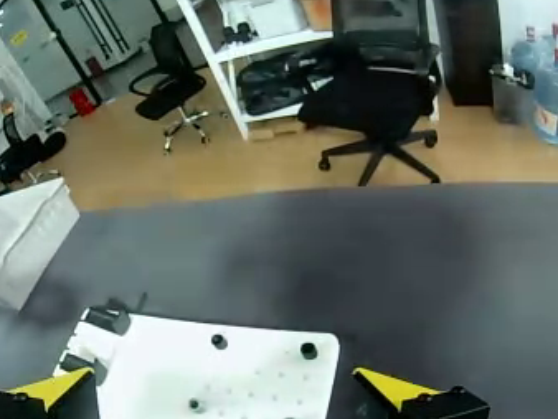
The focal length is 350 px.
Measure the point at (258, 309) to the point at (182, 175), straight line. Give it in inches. 72.1 inches
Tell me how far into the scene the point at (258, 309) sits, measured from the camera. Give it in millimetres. 311 millimetres
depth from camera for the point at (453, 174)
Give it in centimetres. 141.2 centimetres
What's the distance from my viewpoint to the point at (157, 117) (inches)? 83.2 inches
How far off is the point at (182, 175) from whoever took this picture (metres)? 2.032 metres
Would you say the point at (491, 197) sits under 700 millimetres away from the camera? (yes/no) yes
